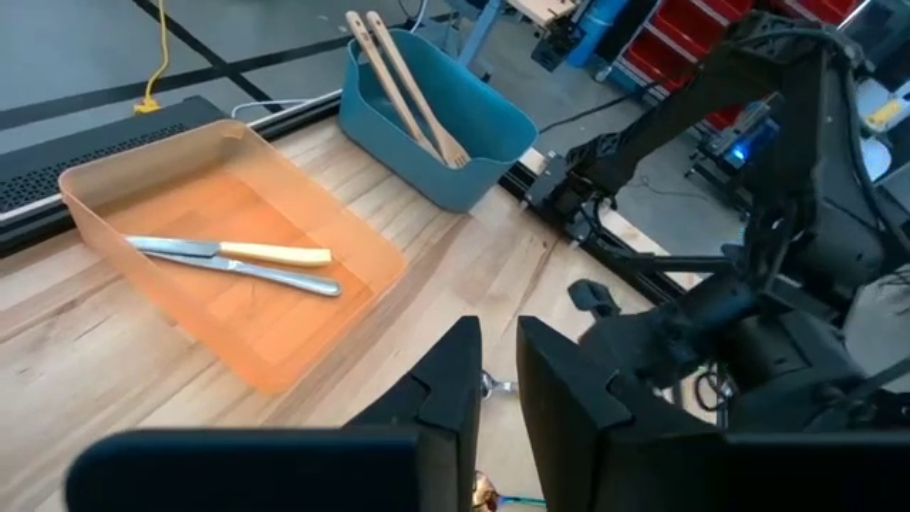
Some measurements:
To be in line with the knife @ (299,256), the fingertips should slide 0.180 m left.
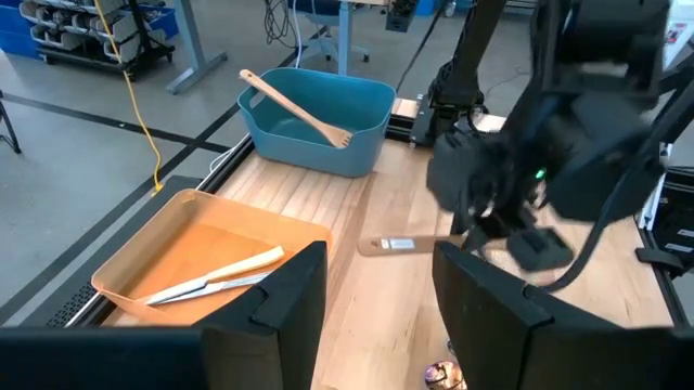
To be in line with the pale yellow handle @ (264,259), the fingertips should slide 0.136 m left.
